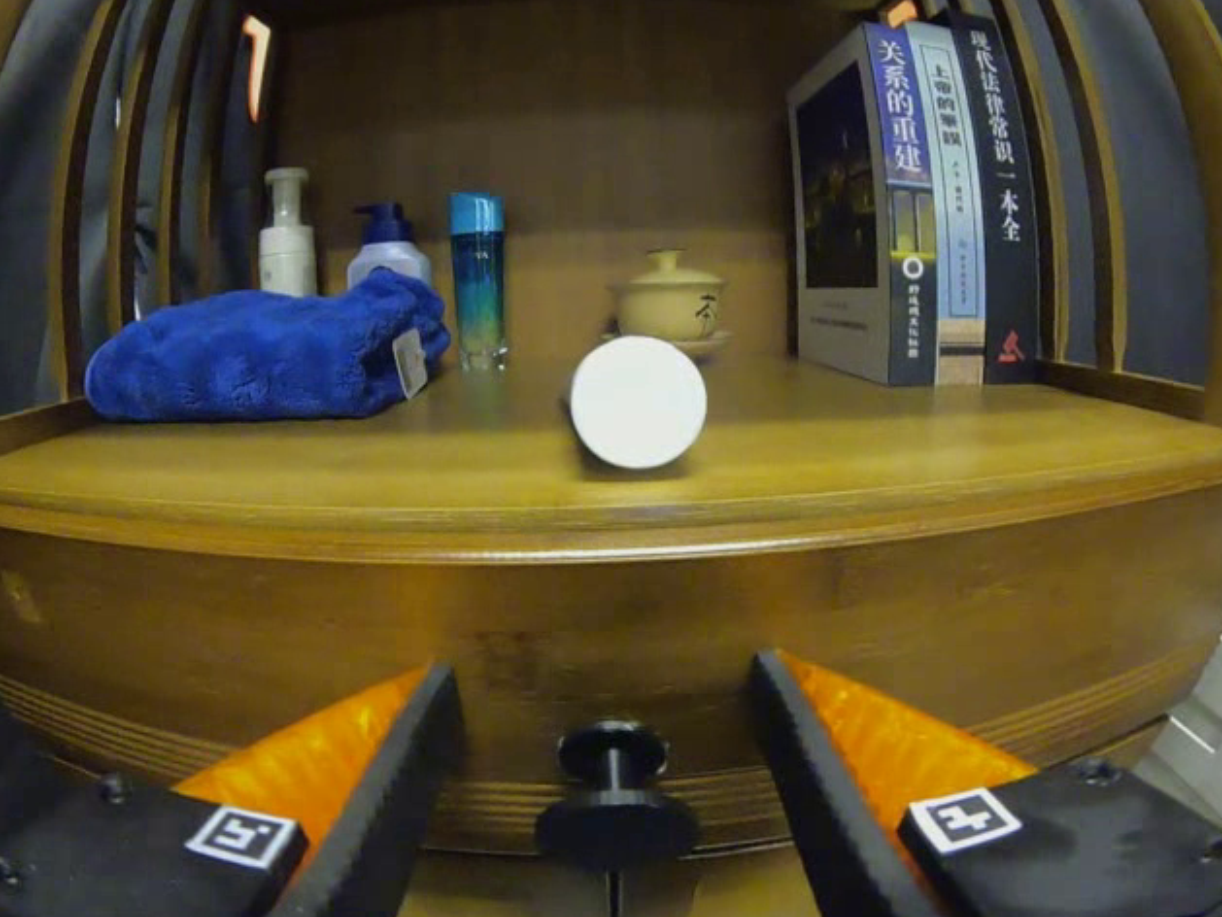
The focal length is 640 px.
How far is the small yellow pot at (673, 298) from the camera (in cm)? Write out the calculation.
Physical span ≈ 7.2 cm
Edge pixels: (618, 295), (721, 295)
Span in pixels = 721 − 618 = 103 px
Depth = focal length × physical span / span in pixels = 640 × 7.2 / 103 = 44.7 cm
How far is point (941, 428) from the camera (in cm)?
22.3
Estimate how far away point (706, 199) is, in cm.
49.4
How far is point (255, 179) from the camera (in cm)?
43.4
